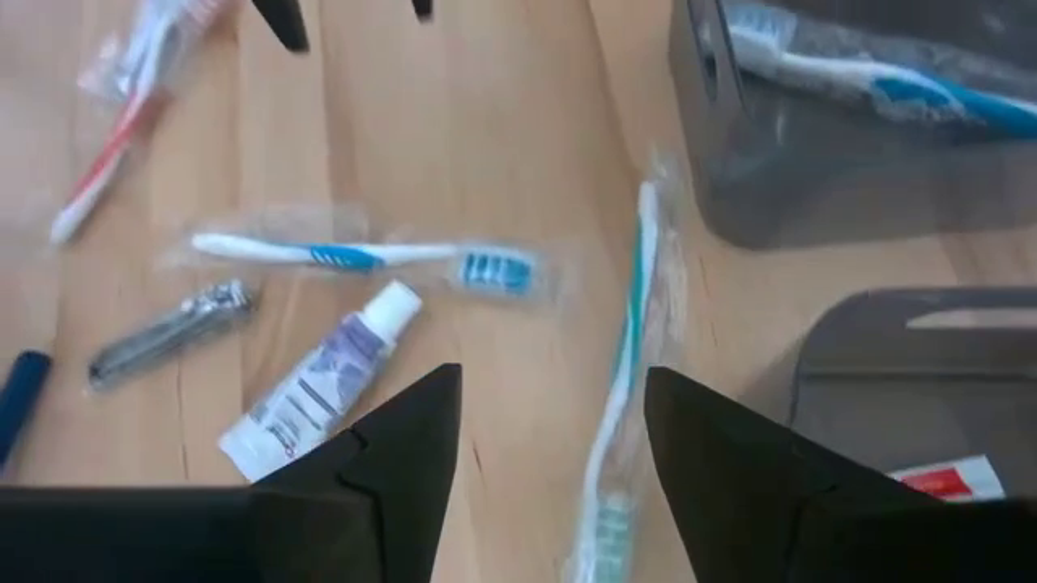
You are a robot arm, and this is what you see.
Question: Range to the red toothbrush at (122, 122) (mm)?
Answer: 267 millimeters

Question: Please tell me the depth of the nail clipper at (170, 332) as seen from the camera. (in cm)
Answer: 22.7 centimeters

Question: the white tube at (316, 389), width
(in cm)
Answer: 2.7 centimeters

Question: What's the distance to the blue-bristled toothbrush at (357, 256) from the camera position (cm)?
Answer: 22.6 centimeters

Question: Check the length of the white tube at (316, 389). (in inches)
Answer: 4.0 inches

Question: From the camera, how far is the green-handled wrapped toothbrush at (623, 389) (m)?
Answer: 0.199 meters

